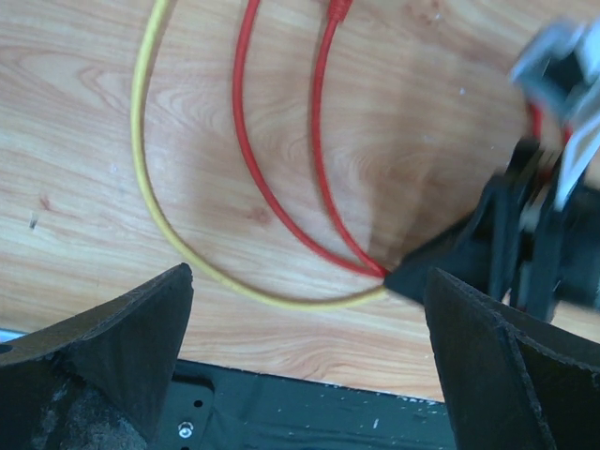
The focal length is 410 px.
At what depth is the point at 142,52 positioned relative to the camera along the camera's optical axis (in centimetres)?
23.7

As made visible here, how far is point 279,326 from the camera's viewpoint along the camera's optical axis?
29.5cm

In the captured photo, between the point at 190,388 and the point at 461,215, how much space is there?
0.235 metres

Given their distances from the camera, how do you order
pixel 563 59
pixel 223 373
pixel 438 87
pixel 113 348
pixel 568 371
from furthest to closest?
pixel 223 373
pixel 438 87
pixel 563 59
pixel 113 348
pixel 568 371

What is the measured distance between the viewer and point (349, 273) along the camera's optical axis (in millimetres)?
294

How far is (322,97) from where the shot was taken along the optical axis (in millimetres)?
261

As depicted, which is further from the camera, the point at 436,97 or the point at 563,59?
the point at 436,97

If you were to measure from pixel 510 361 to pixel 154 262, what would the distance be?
0.756 feet

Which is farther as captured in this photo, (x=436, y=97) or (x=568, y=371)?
(x=436, y=97)

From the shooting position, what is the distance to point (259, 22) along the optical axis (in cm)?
24.4

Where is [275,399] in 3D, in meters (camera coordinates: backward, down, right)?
(-0.308, 0.134, -0.019)

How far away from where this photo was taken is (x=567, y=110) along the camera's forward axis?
164mm

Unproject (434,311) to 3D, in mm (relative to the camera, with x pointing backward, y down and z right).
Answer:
(-135, 29, 45)

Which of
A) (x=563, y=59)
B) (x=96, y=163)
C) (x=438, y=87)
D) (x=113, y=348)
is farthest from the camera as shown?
(x=438, y=87)

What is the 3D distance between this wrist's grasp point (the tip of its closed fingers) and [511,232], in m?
0.107

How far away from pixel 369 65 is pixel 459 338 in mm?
201

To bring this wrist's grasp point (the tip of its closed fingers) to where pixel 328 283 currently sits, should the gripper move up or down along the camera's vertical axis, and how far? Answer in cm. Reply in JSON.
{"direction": "down", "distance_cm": 2.4}

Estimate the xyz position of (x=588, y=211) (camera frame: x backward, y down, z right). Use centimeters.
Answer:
(-18.8, -0.7, 13.8)

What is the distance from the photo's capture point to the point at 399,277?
265mm

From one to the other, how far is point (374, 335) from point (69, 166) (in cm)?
23.9

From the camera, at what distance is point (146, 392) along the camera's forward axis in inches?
4.29

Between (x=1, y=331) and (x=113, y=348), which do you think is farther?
(x=1, y=331)

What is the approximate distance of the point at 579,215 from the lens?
0.617ft

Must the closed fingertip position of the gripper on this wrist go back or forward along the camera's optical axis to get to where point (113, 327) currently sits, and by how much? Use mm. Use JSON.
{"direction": "back", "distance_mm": 59}

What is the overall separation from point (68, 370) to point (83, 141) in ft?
0.671

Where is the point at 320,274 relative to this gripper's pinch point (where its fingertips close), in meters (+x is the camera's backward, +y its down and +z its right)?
(-0.141, 0.016, 0.012)

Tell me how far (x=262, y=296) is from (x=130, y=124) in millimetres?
140
